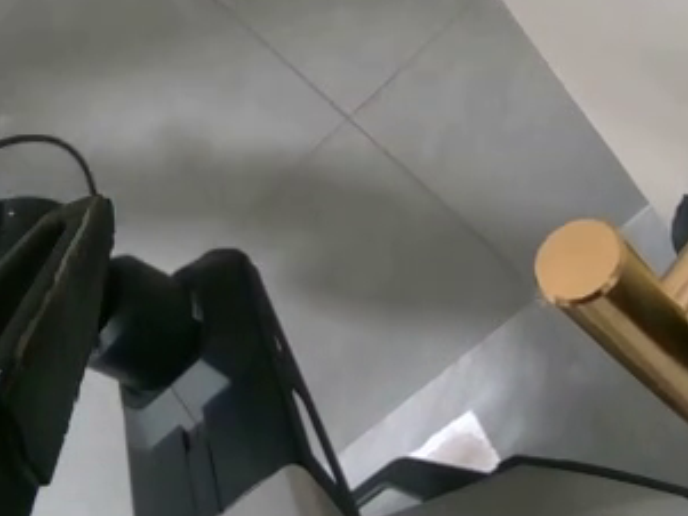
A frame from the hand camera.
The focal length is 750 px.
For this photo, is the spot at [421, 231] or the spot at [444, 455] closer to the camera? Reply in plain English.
The spot at [421, 231], by the look of it.
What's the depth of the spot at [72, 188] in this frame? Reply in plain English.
Depth: 25.8 inches.
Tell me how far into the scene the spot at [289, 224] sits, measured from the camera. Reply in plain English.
Depth: 29.4 inches.
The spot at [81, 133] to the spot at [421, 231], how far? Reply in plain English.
Looks like 14.2 inches.
